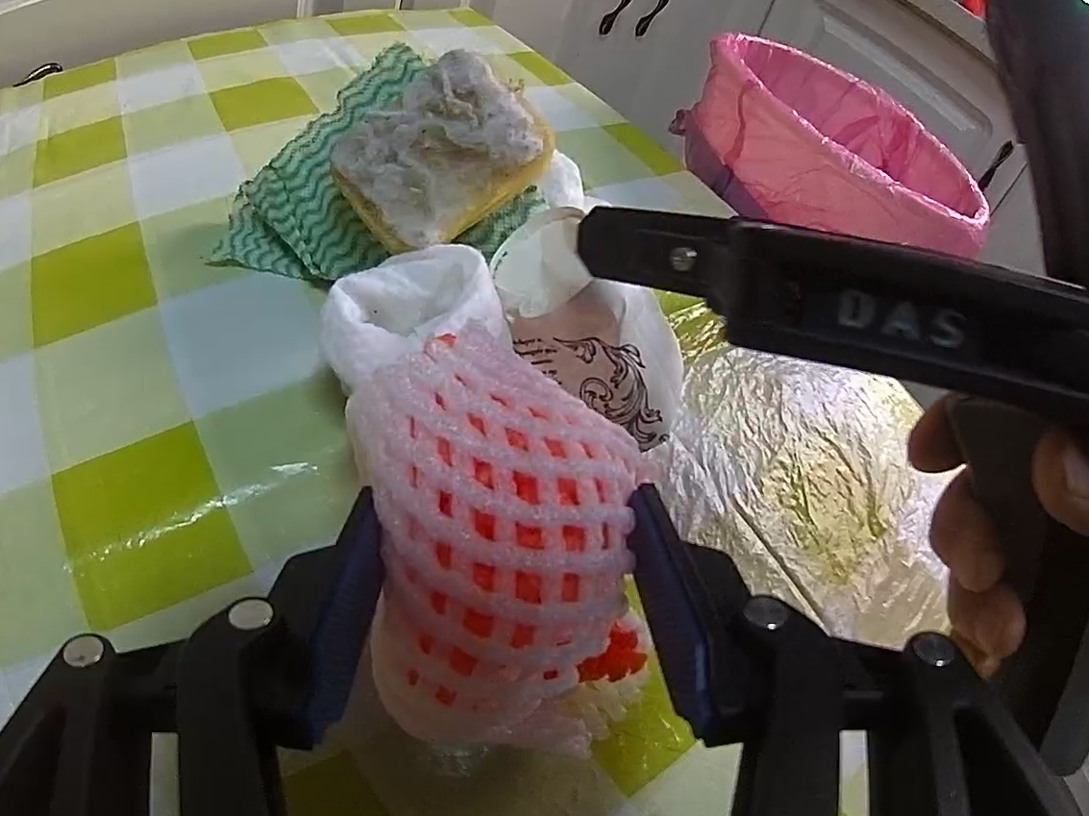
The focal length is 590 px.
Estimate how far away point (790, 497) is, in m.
0.22
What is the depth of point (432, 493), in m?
0.11
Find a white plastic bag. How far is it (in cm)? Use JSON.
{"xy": [600, 336], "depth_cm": 18.0}
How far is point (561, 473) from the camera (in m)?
0.11
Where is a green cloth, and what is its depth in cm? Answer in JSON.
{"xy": [296, 224], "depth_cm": 21.7}
